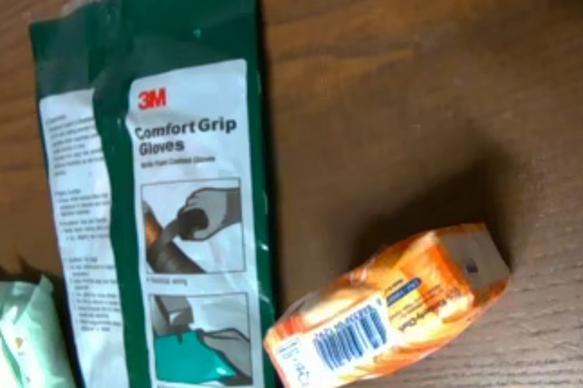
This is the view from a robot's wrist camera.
the small orange packet max extent (m)	0.08
the small orange packet_width (m)	0.03
the small orange packet observed depth (m)	0.18
